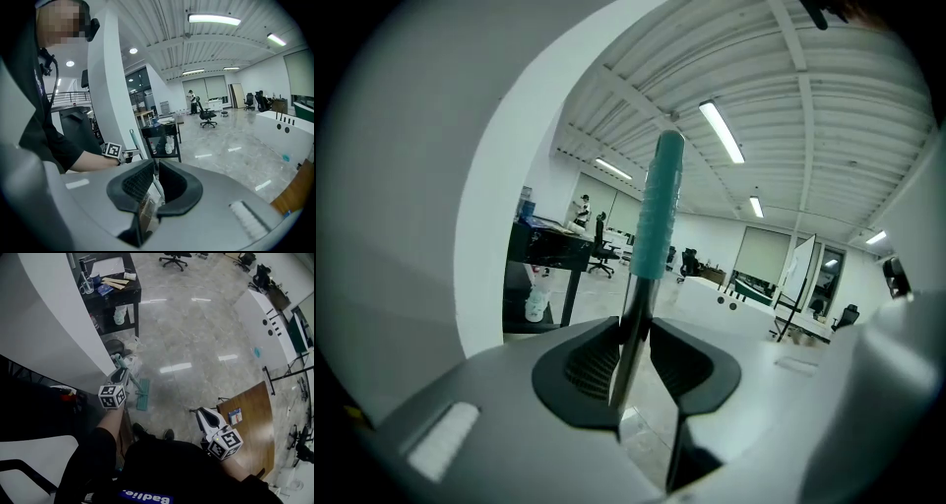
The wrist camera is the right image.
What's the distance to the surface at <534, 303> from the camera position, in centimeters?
64
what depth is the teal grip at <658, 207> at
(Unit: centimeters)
9
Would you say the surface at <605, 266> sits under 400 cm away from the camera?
Yes
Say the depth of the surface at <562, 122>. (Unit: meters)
2.29
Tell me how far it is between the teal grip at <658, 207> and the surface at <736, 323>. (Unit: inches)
97
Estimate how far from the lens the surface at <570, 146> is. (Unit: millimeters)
3642
